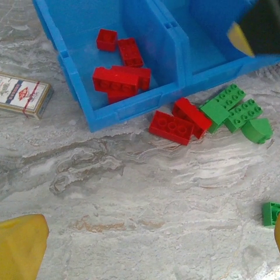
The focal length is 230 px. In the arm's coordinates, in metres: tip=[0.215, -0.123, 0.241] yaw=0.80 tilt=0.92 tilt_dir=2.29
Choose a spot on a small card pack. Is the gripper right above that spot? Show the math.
Small card pack: at (17, 95)
Where the gripper would land: (142, 246)
Gap right in the image ≈ -0.198 m
Gap up in the image ≈ 0.209 m
Image right, in the arm's axes = (cos(yaw), sin(yaw)) = (cos(0.80), sin(0.80)) = (0.697, 0.717)
Image up, in the arm's axes = (-sin(yaw), cos(yaw)) = (-0.717, 0.697)
Move = gap right × image right + gap up × image up = -0.198 × (0.697, 0.717) + 0.209 × (-0.717, 0.697) = (-0.288, 0.004) m
Target = tip + move = (0.215, -0.123) + (-0.288, 0.004) = (-0.073, -0.119) m
Distance to move = √((-0.288)² + 0.004²) = 0.288 m
Lined up (within 0.02 m)? 0.288 ≥ 0.02, so no
